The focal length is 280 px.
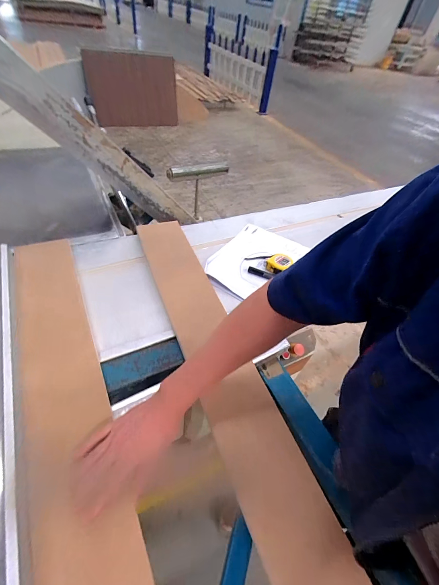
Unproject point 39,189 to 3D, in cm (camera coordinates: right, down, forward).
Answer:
(-74.8, -42.9, 114.1)

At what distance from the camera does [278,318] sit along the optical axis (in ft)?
1.315

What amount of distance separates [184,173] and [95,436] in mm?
1036

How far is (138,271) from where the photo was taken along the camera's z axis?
2.250ft

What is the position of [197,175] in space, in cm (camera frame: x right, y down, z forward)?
(-9.5, -50.8, 119.2)

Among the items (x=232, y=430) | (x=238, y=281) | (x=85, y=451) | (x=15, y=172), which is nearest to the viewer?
(x=85, y=451)

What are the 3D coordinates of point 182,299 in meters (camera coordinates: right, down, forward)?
(-0.087, 0.016, 0.645)

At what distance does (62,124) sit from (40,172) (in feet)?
1.923

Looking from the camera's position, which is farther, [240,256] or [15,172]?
[15,172]

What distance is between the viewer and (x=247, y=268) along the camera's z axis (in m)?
0.738

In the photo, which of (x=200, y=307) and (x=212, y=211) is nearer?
(x=200, y=307)

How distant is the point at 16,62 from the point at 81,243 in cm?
38.2

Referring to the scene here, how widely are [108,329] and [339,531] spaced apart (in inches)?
19.60

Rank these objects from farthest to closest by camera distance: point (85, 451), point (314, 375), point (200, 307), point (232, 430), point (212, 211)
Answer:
point (212, 211)
point (314, 375)
point (200, 307)
point (232, 430)
point (85, 451)

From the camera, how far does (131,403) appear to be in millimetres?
479

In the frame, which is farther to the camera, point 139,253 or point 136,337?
point 139,253

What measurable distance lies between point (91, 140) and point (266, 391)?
734 mm

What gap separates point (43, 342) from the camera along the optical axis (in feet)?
1.762

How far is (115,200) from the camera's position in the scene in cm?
103.1

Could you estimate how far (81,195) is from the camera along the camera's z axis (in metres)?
1.217

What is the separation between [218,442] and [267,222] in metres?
0.690

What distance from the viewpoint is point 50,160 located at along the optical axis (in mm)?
1134

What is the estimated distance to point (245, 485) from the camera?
400 mm
